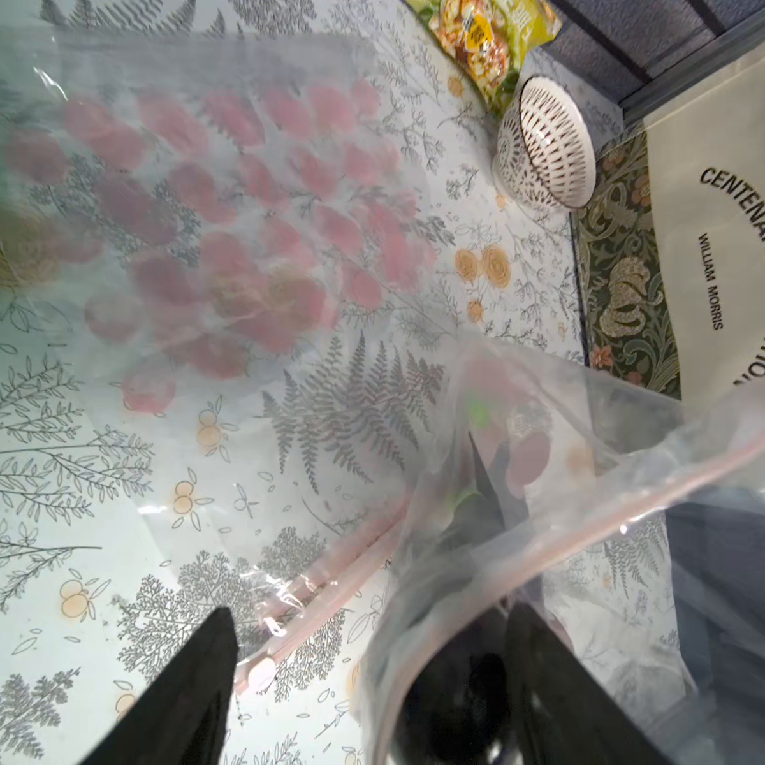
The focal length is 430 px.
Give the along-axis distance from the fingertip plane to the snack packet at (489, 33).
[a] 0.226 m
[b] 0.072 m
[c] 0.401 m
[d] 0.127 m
[c] 0.401 m
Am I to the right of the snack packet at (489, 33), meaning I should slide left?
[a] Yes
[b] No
[b] No
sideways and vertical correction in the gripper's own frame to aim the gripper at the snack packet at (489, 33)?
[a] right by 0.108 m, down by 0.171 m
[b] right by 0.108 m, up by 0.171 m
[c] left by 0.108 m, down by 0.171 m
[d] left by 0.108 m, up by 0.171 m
[b] right by 0.108 m, up by 0.171 m
